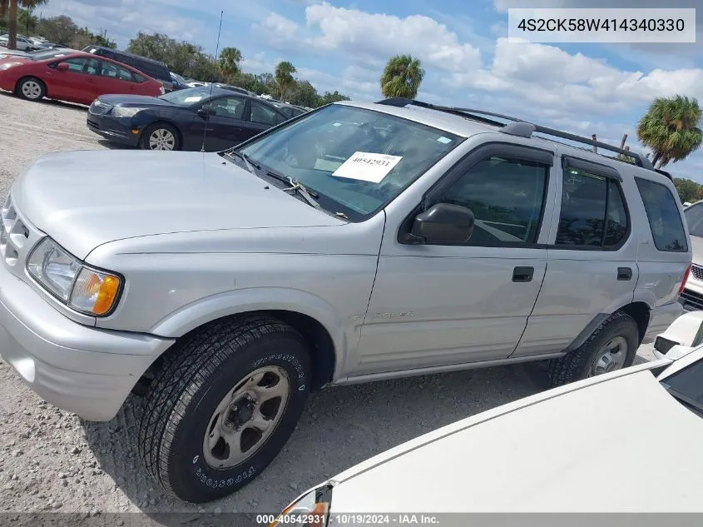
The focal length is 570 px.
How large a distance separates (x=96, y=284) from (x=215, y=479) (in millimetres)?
1016

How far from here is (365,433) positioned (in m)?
3.44

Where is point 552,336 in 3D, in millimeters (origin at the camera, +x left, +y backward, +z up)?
(-1349, -3844, -491)

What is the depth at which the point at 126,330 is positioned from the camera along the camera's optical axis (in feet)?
7.17

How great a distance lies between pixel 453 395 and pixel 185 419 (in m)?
2.40

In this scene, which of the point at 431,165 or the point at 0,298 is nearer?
the point at 0,298

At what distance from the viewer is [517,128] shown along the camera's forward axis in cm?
350

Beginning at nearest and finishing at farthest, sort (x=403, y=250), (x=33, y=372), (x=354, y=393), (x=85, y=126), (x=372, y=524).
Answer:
(x=372, y=524) < (x=33, y=372) < (x=403, y=250) < (x=354, y=393) < (x=85, y=126)

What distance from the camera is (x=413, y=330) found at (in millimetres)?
3033

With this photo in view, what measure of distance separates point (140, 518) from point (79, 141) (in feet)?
30.3

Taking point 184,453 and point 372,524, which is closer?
point 372,524

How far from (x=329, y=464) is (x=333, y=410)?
0.57m

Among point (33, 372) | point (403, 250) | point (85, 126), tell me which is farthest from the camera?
point (85, 126)

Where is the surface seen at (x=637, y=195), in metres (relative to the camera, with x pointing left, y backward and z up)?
(-2.10, -4.21, 0.50)

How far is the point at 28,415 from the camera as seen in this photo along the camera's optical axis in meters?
2.86

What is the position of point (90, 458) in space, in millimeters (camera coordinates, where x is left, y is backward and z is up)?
(1230, -2699, -916)

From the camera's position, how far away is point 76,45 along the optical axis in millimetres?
50844

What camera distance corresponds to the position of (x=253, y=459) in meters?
2.69

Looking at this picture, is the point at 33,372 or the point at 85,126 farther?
the point at 85,126

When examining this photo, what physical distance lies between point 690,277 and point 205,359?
700 cm

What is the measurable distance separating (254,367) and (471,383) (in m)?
2.47

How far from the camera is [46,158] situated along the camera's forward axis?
323 centimetres

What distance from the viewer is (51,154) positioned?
134 inches
